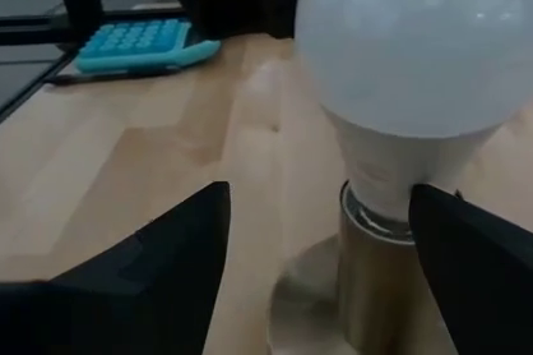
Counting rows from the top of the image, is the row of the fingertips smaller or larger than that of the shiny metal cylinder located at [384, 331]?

smaller

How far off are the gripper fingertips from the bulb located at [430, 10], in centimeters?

5 centimeters

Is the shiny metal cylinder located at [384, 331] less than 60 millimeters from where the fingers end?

no

